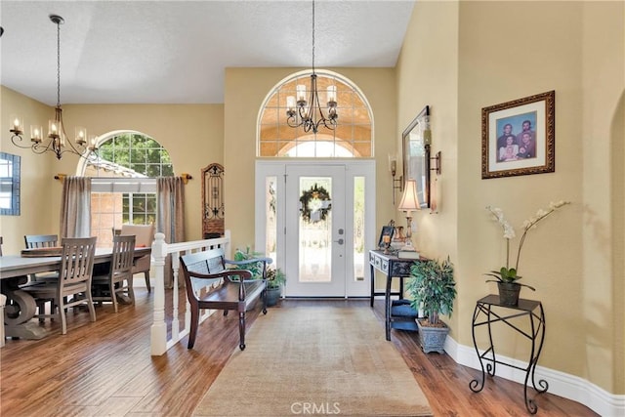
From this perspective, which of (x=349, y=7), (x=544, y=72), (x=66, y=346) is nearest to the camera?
(x=544, y=72)

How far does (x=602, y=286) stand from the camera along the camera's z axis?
82.1 inches

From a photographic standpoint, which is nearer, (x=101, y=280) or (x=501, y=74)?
(x=501, y=74)

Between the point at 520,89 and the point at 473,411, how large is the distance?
236 centimetres

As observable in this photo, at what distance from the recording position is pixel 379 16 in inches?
159

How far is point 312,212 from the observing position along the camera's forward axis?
4875 millimetres

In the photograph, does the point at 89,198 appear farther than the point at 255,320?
Yes

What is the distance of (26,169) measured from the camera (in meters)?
5.62

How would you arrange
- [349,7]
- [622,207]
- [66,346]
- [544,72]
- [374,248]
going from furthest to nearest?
[374,248] → [349,7] → [66,346] → [544,72] → [622,207]

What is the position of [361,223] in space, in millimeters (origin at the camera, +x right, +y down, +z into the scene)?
(769, 228, 4891)

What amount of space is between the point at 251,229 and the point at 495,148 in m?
3.48

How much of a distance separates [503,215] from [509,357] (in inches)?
44.3

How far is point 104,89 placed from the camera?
5.53 meters

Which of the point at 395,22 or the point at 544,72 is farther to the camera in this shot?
the point at 395,22

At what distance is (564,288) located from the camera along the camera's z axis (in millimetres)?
2268

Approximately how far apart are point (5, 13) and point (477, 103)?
543 cm

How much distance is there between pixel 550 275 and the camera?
7.63ft

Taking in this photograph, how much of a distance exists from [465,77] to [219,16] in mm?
3092

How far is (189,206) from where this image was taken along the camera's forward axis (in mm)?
6051

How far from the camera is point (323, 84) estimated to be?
201 inches

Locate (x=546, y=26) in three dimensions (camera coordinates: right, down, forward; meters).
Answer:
(1.76, -1.37, 2.37)

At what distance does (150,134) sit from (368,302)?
514 cm

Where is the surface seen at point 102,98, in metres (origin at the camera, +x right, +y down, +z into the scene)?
(-3.93, -2.06, 5.86)
